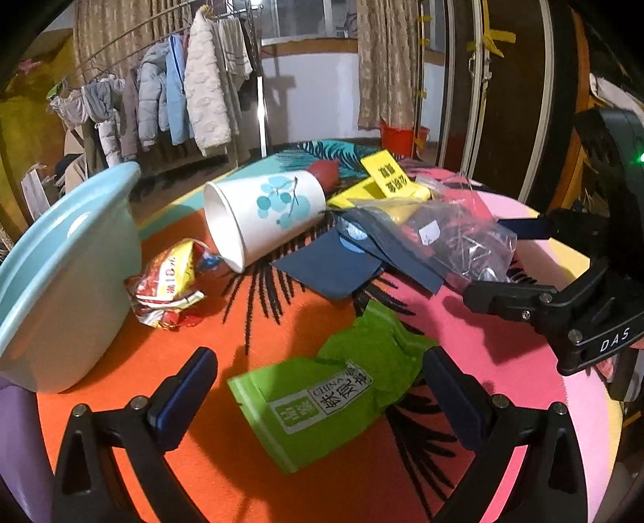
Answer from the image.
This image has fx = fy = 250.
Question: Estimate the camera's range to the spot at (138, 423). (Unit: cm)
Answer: about 5.0 centimetres

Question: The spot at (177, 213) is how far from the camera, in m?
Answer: about 0.278 metres

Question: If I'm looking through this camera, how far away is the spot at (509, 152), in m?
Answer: about 0.639 metres

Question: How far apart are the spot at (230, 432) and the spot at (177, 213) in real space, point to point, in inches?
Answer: about 10.8 inches

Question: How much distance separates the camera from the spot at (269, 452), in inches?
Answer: about 3.1 inches

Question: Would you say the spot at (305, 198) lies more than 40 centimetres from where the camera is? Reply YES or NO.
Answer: NO

